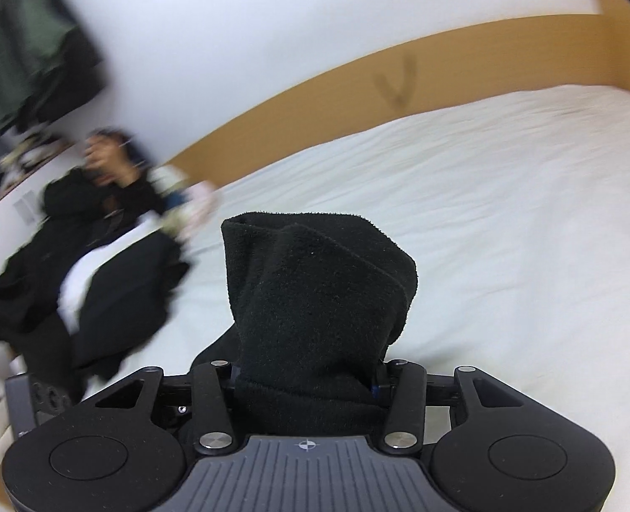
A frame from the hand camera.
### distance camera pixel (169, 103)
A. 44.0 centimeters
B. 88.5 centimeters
B. 88.5 centimeters

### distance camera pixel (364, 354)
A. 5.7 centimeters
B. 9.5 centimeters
B. 9.5 centimeters

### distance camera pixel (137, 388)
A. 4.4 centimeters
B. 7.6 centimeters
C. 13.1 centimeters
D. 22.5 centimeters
B. 7.6 centimeters

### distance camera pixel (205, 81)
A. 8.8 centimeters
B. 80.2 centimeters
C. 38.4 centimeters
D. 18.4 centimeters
B. 80.2 centimeters

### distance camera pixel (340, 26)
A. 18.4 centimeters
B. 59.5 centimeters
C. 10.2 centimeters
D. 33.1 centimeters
B. 59.5 centimeters

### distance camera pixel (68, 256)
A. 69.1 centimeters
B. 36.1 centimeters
A. 69.1 centimeters

